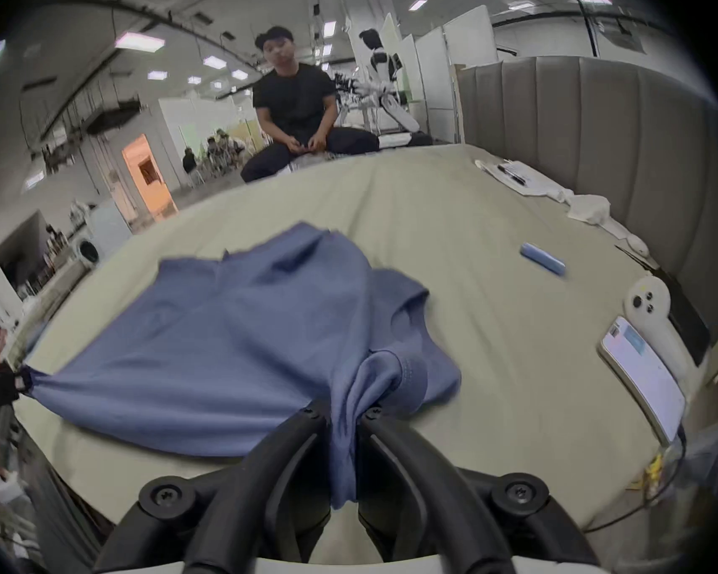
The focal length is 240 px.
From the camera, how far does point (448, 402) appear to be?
15.4 centimetres

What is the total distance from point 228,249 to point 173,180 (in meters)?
7.286

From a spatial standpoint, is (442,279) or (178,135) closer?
(442,279)

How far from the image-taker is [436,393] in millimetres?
149

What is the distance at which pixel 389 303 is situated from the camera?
202 mm

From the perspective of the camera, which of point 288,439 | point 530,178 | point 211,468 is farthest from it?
point 530,178

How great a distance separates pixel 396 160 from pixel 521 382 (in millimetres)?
745

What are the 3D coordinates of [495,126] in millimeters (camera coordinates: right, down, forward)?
(467, -543, 609)

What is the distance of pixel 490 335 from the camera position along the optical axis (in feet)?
0.629

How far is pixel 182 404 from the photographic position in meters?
0.130

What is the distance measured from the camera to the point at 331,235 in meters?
0.300

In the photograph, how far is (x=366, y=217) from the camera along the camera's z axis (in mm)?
403

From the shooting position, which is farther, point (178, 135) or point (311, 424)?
point (178, 135)

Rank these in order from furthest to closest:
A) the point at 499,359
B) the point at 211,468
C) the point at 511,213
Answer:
1. the point at 511,213
2. the point at 499,359
3. the point at 211,468

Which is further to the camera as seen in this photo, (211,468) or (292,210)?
(292,210)

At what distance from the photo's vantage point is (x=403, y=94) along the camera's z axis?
76.11 inches

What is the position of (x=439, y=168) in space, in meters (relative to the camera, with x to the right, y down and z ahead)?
(0.223, -0.324, 0.583)

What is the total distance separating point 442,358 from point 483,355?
0.135 feet

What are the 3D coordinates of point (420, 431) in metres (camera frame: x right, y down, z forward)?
(0.044, 0.099, 0.142)

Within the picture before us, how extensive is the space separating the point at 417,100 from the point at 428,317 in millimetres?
4293

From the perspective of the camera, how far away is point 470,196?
16.41 inches

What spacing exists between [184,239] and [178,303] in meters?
0.386

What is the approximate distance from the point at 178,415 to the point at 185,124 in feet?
25.468
